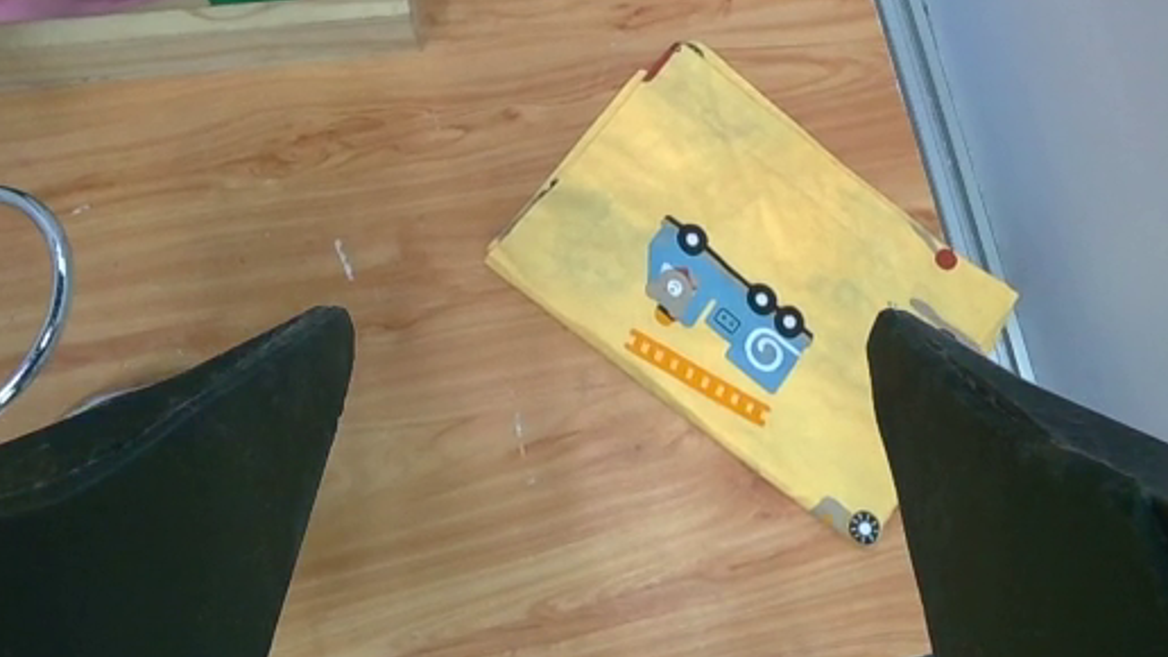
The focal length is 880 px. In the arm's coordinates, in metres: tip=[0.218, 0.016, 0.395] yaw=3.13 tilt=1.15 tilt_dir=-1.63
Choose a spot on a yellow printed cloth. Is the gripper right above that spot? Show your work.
Yellow printed cloth: pixel (700, 236)
Going straight down, the gripper lands at: (564, 432)
Offset right in the image ≈ 0.081 m
Offset up in the image ≈ 0.116 m
Image right, in the arm's axes = (cos(yaw), sin(yaw)) = (cos(3.13), sin(3.13)) = (-1.000, 0.012)
Image up, in the arm's axes = (-sin(yaw), cos(yaw)) = (-0.012, -1.000)
Move = offset right × image right + offset up × image up = 0.081 × (-1.000, 0.012) + 0.116 × (-0.012, -1.000) = (-0.082, -0.115) m
Goal = tip + move = (0.218, 0.016) + (-0.082, -0.115) = (0.136, -0.099) m
Distance to move = √((-0.082)² + (-0.115)²) = 0.141 m
Lined up (within 0.02 m)? 0.141 ≥ 0.02, so no
